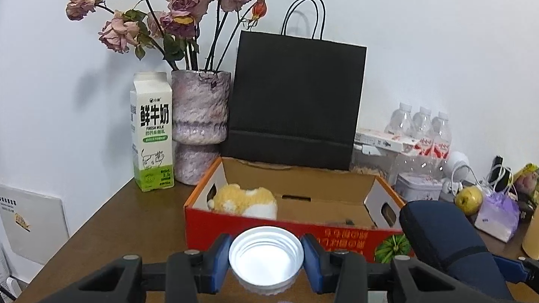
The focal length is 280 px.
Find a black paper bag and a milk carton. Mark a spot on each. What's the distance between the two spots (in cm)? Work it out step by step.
Black paper bag: at (295, 101), depth ≈ 53.0 cm
Milk carton: at (152, 131), depth ≈ 50.0 cm
Difference across the image ≈ 27.9 cm
Depth difference = 53.0 − 50.0 = 3.0 cm
Distance = √(difference across the image² + depth difference²) = √(27.9² + 3.0²) = 28.1 cm
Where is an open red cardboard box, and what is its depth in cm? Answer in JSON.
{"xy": [209, 221], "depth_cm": 34.5}
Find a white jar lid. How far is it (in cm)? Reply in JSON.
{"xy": [266, 259], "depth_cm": 12.6}
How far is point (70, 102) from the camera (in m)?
0.629
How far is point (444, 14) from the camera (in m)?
0.548
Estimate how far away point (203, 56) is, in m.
0.611
